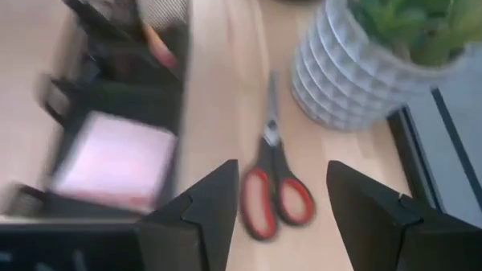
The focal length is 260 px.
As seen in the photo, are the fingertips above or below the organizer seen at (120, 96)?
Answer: Below.
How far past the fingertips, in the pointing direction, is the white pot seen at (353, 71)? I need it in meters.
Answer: Roughly 0.126m.
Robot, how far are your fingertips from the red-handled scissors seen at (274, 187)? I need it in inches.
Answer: Roughly 6.1in.
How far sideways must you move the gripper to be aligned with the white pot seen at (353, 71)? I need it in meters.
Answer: 0.071m to the right.
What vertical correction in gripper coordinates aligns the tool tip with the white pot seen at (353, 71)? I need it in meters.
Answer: 0.029m up.
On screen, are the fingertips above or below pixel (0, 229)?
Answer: Above.
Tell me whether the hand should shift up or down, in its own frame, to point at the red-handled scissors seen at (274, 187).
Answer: Down.
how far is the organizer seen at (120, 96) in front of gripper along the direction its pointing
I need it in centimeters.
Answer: Roughly 15.9cm.
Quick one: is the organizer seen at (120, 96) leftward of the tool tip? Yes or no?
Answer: Yes.
